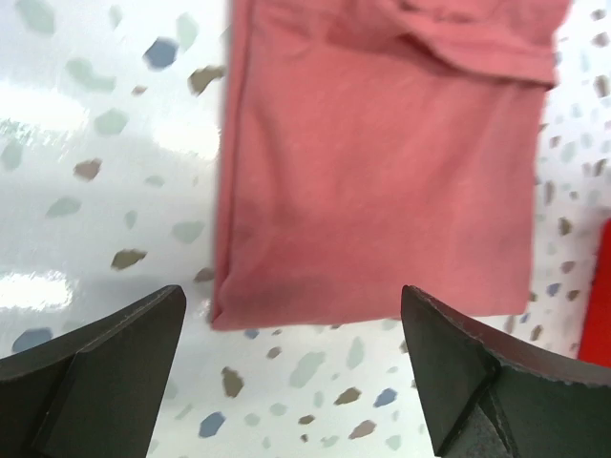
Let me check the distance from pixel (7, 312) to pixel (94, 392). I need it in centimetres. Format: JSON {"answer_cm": 11.1}
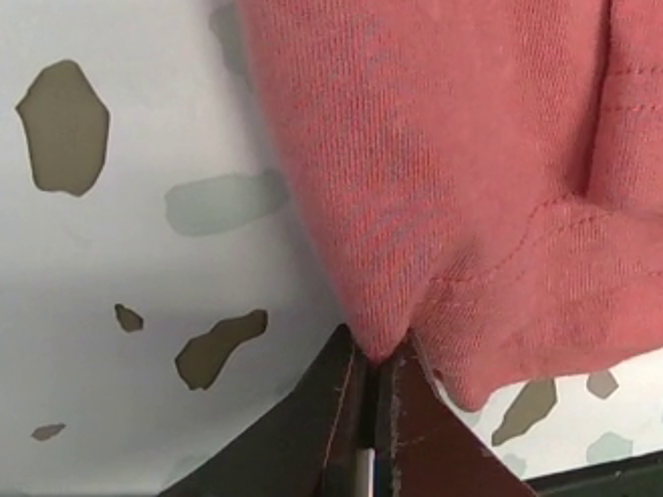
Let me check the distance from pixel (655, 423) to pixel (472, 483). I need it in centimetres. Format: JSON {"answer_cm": 13.4}
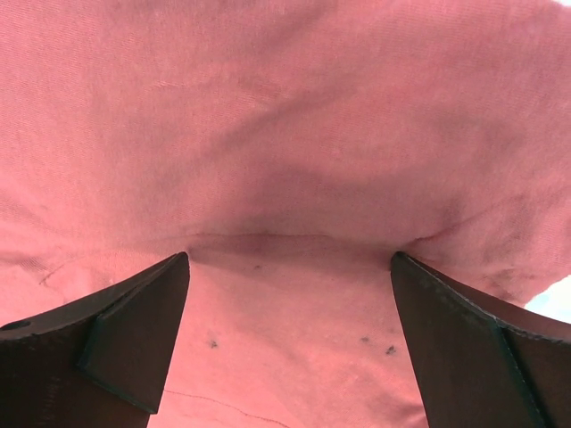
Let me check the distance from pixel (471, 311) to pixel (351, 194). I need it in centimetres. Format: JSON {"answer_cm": 6.5}
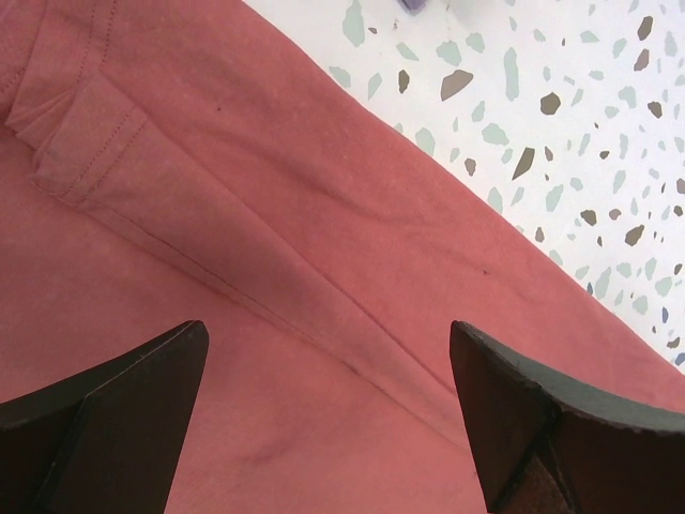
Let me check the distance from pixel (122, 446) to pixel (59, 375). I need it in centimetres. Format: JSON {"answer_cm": 12.1}
